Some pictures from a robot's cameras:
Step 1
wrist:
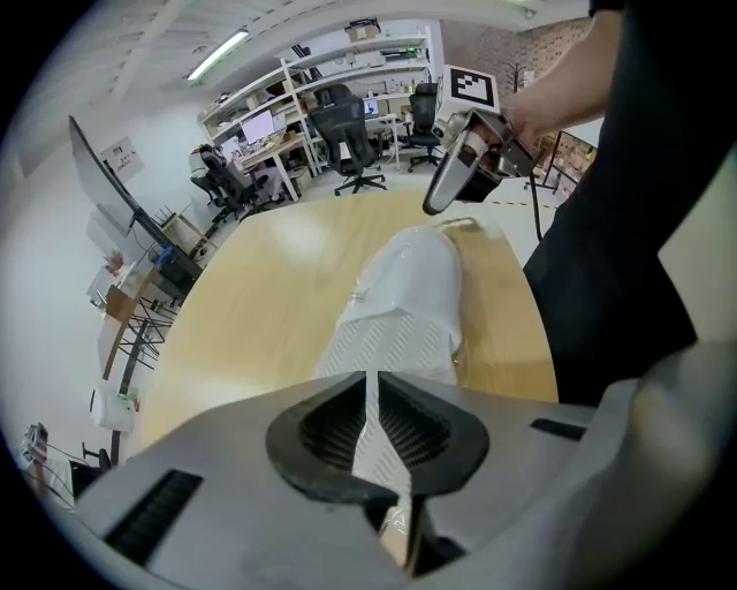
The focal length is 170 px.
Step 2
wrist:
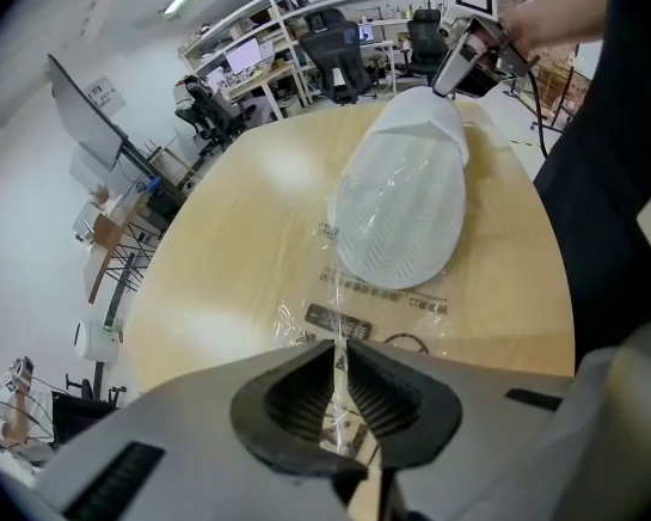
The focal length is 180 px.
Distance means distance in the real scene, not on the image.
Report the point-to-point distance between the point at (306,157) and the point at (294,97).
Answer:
The distance is about 308.9 cm.
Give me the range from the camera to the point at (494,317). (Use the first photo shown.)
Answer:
Looks like 15.5 cm.
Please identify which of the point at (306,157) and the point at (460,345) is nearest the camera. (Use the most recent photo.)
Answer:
The point at (460,345), by the look of it.
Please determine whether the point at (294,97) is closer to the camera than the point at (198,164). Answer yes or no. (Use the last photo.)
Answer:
yes
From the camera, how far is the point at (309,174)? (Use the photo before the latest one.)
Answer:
Close to 251.9 cm.
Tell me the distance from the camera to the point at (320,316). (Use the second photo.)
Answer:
Looks like 15.2 cm.
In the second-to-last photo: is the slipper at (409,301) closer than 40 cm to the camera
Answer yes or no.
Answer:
yes
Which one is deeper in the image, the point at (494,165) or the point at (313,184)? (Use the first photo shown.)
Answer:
The farther one is the point at (313,184).
